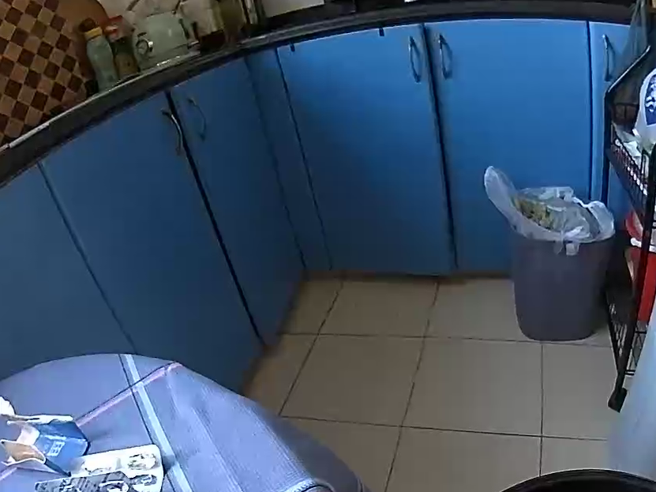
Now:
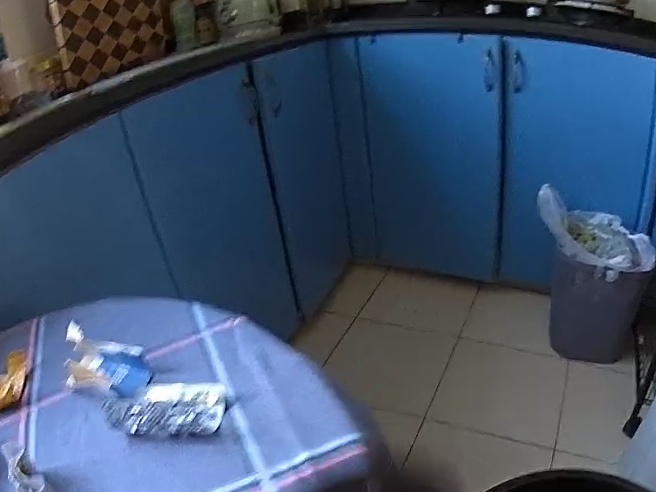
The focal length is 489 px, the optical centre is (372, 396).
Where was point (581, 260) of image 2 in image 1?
[538, 237]
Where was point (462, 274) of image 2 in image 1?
[419, 272]
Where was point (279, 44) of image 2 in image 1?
[196, 67]
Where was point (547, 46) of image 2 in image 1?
[470, 26]
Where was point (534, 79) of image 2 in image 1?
[462, 61]
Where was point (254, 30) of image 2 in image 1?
[173, 57]
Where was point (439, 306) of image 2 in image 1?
[401, 309]
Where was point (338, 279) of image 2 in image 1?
[295, 297]
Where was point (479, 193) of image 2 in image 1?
[424, 186]
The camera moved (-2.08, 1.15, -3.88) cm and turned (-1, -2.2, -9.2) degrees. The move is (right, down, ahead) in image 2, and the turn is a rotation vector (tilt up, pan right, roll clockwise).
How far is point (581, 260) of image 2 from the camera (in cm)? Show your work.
Match in image 1: (538, 237)
Lens distortion: too large to triangulate
Depth ≈ 97.4 cm
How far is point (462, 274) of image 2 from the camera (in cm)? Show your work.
Match in image 1: (419, 272)
Lens distortion: small
Corrected for the turn = (419, 272) rotated by (1, 2.2, 9.2) degrees = (458, 273)
Parallax in x = 458 - 462 = -4 px, too small to triangulate
Depth ≈ 141.6 cm
